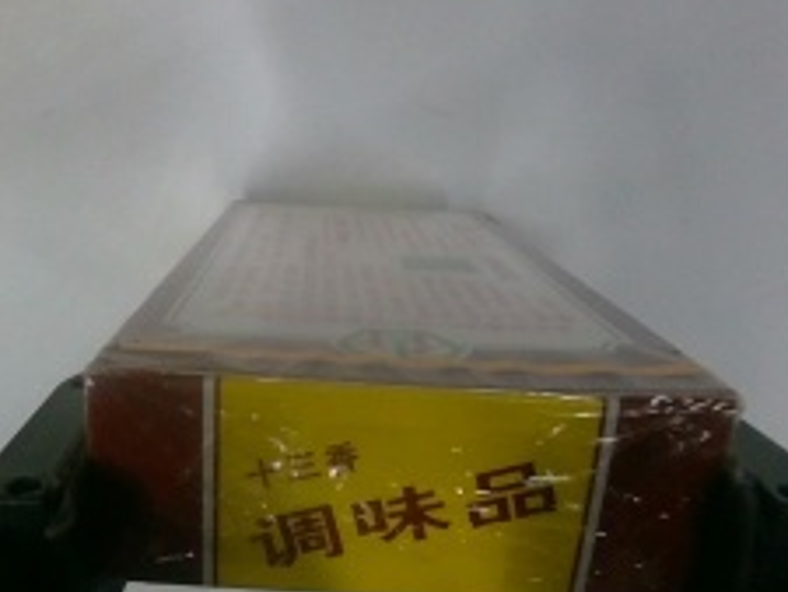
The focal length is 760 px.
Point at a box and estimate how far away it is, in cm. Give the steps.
Pixel: (394, 425)
Endpoints: (88, 385), (732, 421)
Span in the image = √((732 − 88)² + (421 − 385)²) = 645 px
Physical span ≈ 6.0 cm
Depth = focal length × physical span ÷ span in the image = 760 × 6.0 ÷ 645 = 7.1 cm
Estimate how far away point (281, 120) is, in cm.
18.2
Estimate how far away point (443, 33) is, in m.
0.175
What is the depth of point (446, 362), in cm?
7.5
